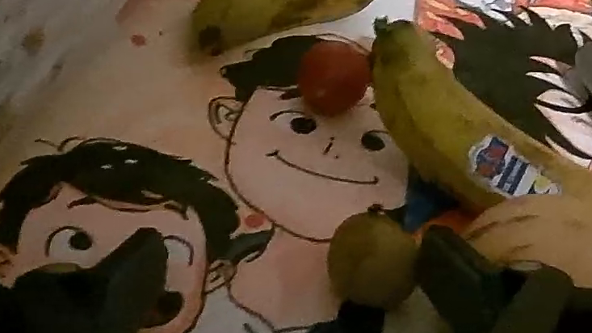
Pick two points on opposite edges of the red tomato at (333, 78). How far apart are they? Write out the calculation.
Real size ≈ 2.9 cm
Opposite edges: (333, 40), (333, 115)
Size in pixels = 115 - 40 = 75 px
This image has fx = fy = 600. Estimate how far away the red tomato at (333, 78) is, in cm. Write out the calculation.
Depth = focal length · real size / size in pixels = 600 · 2.9 / 75 = 23.2 cm
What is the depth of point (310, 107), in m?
0.238
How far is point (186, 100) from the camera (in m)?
0.229
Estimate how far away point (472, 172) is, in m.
0.186
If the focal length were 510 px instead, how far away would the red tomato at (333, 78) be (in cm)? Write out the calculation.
Depth = focal length · real size / size in pixels = 510 · 2.9 / 75 = 19.7 cm
